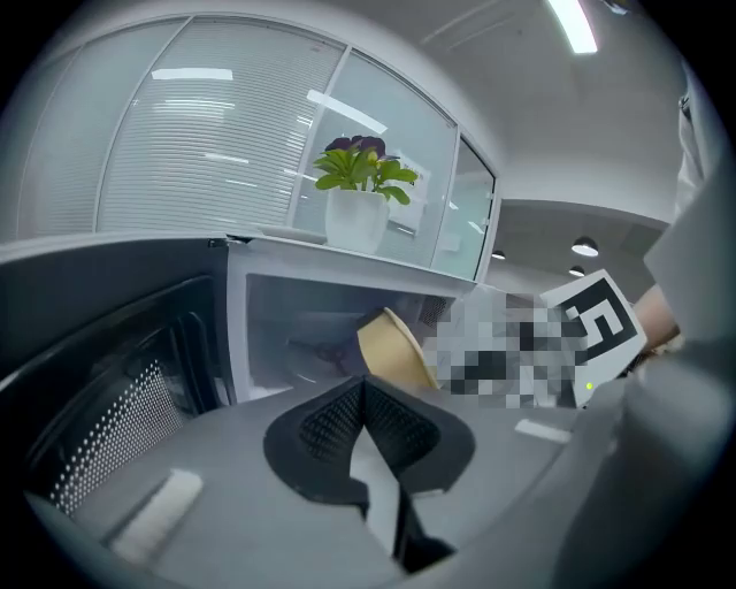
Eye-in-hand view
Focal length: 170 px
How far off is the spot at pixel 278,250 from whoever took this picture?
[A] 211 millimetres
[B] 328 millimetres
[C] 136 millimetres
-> C
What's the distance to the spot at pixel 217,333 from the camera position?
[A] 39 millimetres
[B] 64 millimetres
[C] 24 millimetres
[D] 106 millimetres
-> D
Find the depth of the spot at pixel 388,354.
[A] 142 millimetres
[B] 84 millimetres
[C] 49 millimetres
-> A
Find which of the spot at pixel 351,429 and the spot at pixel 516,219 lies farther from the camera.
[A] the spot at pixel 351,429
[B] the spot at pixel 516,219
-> B
